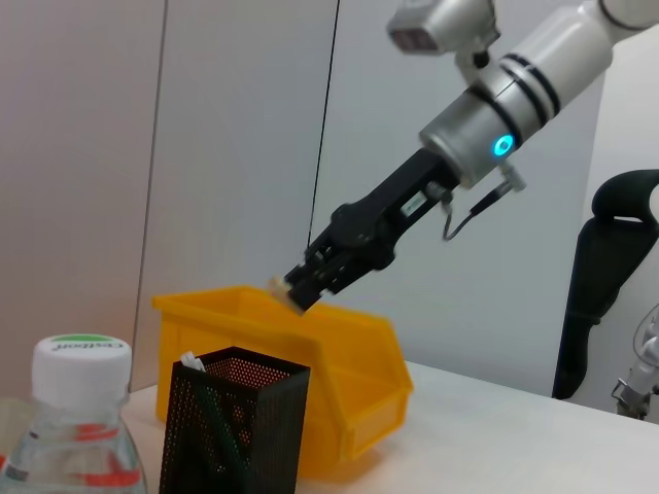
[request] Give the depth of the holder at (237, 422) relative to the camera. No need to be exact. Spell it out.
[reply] Forty-one centimetres
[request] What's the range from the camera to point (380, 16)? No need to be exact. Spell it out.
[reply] Ninety-five centimetres
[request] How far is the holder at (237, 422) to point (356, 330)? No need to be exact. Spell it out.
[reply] Twenty-three centimetres
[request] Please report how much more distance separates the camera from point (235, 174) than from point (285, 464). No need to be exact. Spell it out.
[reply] Thirty-three centimetres
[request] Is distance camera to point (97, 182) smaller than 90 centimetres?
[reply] Yes
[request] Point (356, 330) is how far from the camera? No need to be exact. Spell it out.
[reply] Sixty-two centimetres
